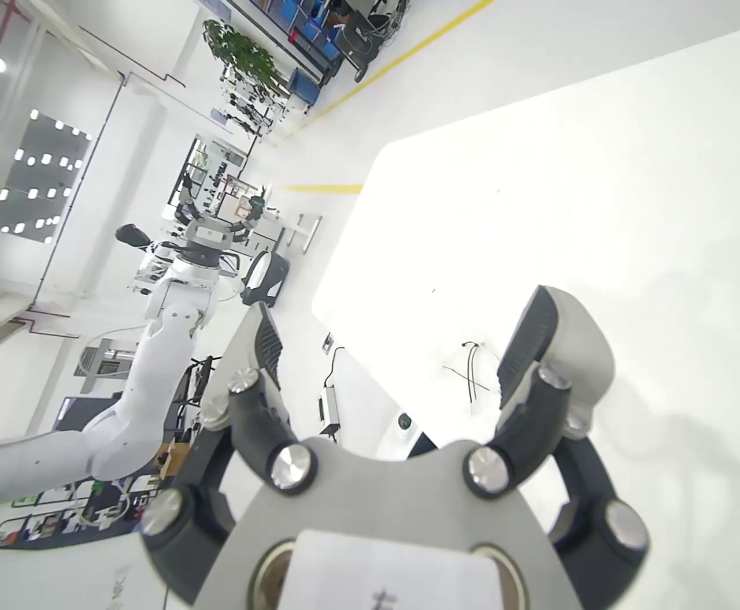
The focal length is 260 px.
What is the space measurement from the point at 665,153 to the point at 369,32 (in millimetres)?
4136

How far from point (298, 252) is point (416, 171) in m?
2.729

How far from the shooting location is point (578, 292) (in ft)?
1.017

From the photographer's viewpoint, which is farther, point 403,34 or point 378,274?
point 403,34

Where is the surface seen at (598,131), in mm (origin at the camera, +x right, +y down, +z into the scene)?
(280, -208, 350)

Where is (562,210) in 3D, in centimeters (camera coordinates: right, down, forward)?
(23.4, -10.3, 35.3)

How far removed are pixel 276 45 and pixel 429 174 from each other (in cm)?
532.8

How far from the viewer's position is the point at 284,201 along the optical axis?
4.152 metres

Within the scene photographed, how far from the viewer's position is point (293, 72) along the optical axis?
4329 millimetres

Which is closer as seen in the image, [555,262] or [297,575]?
[297,575]

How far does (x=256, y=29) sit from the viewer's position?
153.98 inches

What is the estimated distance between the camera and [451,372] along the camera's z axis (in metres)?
0.403

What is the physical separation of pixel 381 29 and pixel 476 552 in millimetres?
4419

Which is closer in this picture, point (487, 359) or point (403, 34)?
point (487, 359)

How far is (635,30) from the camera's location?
105.5 cm

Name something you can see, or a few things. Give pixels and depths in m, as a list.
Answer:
- bench (520, 173): 0.423 m

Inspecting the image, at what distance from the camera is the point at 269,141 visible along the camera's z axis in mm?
5984

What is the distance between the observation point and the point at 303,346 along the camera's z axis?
2.295 metres
